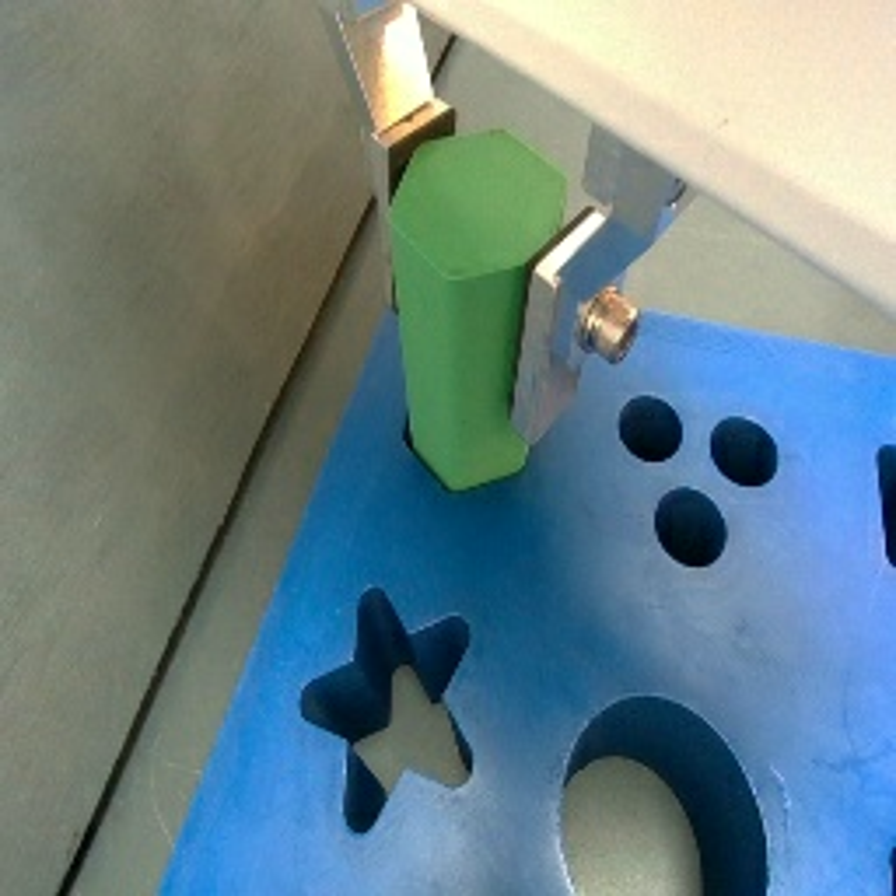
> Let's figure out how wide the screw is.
Roughly 11 millimeters.
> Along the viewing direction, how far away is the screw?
Roughly 110 millimeters.
